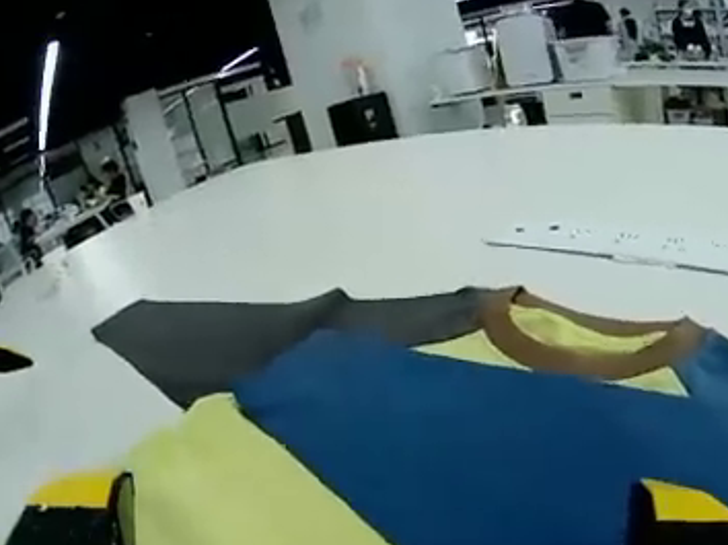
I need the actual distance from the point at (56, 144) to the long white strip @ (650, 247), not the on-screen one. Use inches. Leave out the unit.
261.3

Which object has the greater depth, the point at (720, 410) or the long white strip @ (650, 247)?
long white strip @ (650, 247)

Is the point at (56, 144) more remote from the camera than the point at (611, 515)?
yes

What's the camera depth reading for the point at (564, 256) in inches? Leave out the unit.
12.9

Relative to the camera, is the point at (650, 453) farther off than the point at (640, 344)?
no

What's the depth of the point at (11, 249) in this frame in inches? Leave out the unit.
159.5

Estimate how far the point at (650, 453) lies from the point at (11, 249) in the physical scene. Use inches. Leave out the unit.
234.7

